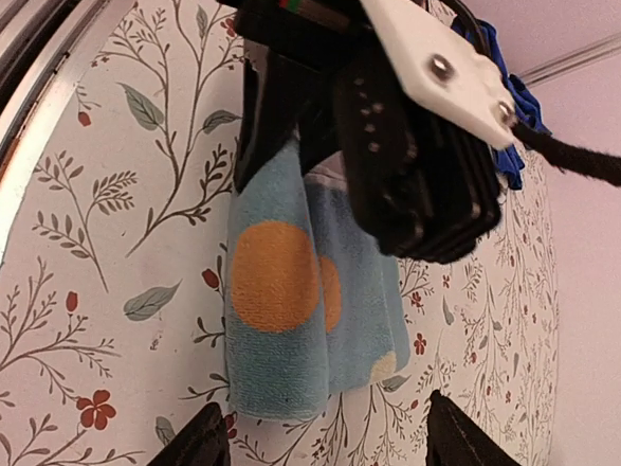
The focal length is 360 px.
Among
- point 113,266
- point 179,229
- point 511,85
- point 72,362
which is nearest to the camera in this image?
point 72,362

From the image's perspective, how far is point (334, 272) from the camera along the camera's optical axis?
193 mm

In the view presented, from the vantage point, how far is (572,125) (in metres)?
0.588

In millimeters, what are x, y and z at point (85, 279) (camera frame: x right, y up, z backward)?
(-100, -20, -138)

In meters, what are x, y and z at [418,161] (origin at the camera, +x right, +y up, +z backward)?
(0.020, 0.014, -0.066)

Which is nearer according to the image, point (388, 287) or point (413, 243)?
point (413, 243)

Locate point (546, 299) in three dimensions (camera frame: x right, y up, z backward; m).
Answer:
(0.378, -0.107, -0.487)

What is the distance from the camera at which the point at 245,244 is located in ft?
0.481

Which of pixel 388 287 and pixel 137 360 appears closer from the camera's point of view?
pixel 137 360

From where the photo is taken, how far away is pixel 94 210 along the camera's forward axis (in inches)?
5.76

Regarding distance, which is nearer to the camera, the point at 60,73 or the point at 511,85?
the point at 60,73

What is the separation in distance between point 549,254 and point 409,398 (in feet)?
1.501

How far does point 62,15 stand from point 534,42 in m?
0.825

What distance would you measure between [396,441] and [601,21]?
845 mm

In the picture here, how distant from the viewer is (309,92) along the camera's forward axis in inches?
4.83

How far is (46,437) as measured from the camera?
0.109 metres

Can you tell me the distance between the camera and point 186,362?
15.9cm

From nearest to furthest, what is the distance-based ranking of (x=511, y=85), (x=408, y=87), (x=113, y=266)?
(x=408, y=87), (x=113, y=266), (x=511, y=85)

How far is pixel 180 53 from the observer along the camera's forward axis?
0.616 feet

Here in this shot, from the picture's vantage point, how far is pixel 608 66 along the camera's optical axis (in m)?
0.529

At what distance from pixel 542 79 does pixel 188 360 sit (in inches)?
34.79

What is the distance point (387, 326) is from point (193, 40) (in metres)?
0.217

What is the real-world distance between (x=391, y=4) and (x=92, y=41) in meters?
0.169
